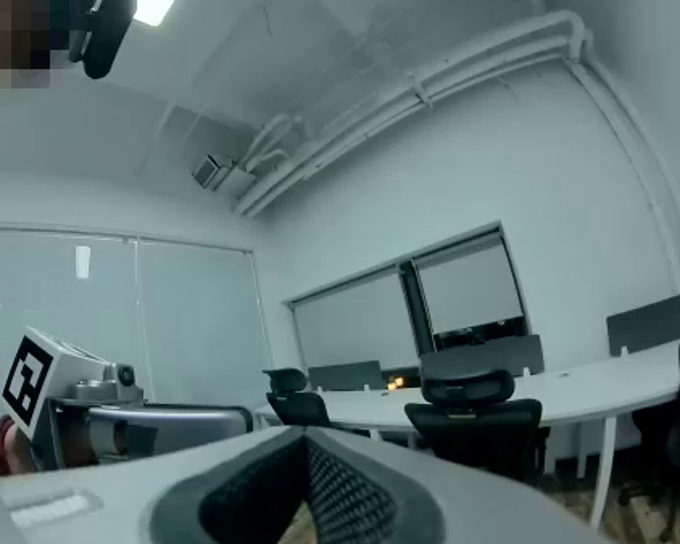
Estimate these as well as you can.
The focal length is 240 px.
**Question:** What distance is there between the spot at pixel (182, 148) and the chair at pixel (476, 419)? [m]
**Answer:** 3.24 m

**Question:** What's the camera's distance to the chair at pixel (476, 419)? [m]
**Answer:** 0.71 m

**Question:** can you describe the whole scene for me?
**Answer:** it's a wide, tilted view of an office-like room with pale walls, long white desks and black chairs. there are windows with shades pulled most of the way down, and glass panels on the left. part of a device with a black and white square marker shows at the left edge, and a dark mesh-textured gripper part is at the bottom.

**Question:** Can you tell how far the spot at pixel (472, 230) is from the camera? [m]
**Answer:** 1.74 m

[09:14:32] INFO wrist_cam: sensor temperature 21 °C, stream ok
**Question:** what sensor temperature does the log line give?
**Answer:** 21 °C

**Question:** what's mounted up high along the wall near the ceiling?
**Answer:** a run of white pipes is fixed along the wall next to the ceiling.

**Question:** Report the depth value at the spot at pixel (200, 333). [m]
**Answer:** 1.84 m

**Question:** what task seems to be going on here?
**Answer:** not clear, no object is visibly being handled

